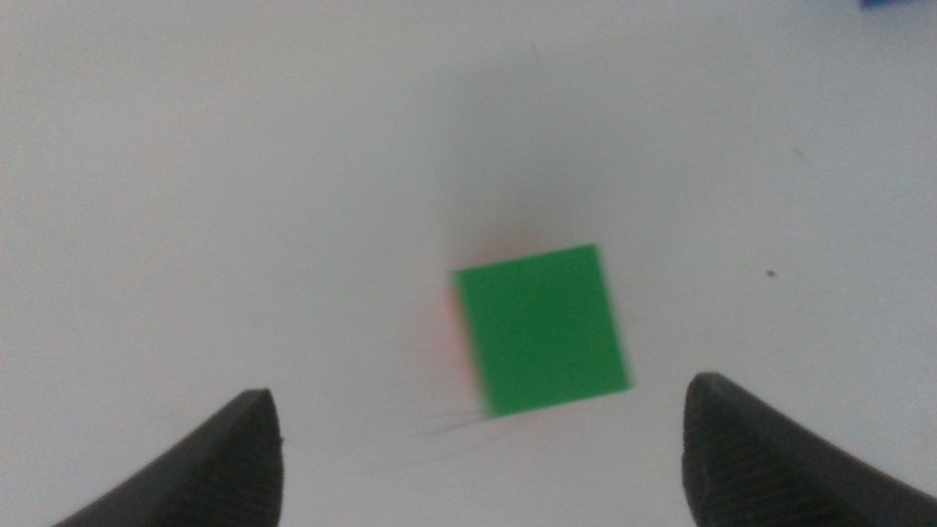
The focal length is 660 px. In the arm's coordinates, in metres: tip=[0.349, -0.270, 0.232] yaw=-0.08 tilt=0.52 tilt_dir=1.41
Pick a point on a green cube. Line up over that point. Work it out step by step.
Green cube: at (540, 328)
Where the gripper would land: (477, 397)
Gap right in the image ≈ 0.020 m
Gap up in the image ≈ 0.020 m
Image right, in the arm's axes = (cos(yaw), sin(yaw)) = (cos(-0.08), sin(-0.08)) = (0.997, -0.080)
Image up, in the arm's axes = (-sin(yaw), cos(yaw)) = (0.080, 0.997)
Move = gap right × image right + gap up × image up = 0.020 × (0.997, -0.080) + 0.020 × (0.080, 0.997) = (0.022, 0.018) m
Goal = tip + move = (0.349, -0.270) + (0.022, 0.018) = (0.371, -0.252) m
Length of the move = √(0.022² + 0.018²) = 0.028 m
Already lined up (within 0.02 m)? 0.028 ≥ 0.02, so no
